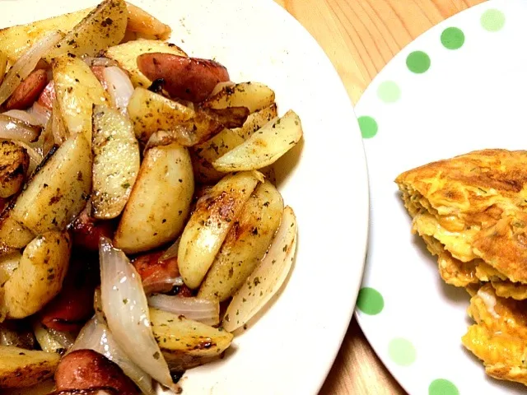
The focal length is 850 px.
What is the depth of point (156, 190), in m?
0.39
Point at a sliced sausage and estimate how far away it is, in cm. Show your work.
Pixel: (184, 74)
Opposite edges: (137, 64), (228, 80)
Size in pixels = √((228 - 137)² + (80 - 64)²) = 92 px
Actual size ≈ 4.5 cm
Depth = focal length × actual size / size in pixels = 850 × 4.5 / 92 = 41.6 cm
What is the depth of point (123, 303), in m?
0.38
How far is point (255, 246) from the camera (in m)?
0.39
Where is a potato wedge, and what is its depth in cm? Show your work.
Pixel: (264, 275)
Opposite edges: (231, 331), (296, 217)
Size in pixels = √((296 - 231)² + (331 - 217)²) = 131 px
Actual size ≈ 6.0 cm
Depth = focal length × actual size / size in pixels = 850 × 6.0 / 131 = 38.9 cm
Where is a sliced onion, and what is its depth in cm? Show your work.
Pixel: (128, 313)
Opposite edges: (100, 239), (165, 385)
Size in pixels = √((165 - 100)² + (385 - 239)²) = 160 px
Actual size ≈ 7.1 cm
Depth = focal length × actual size / size in pixels = 850 × 7.1 / 160 = 37.7 cm
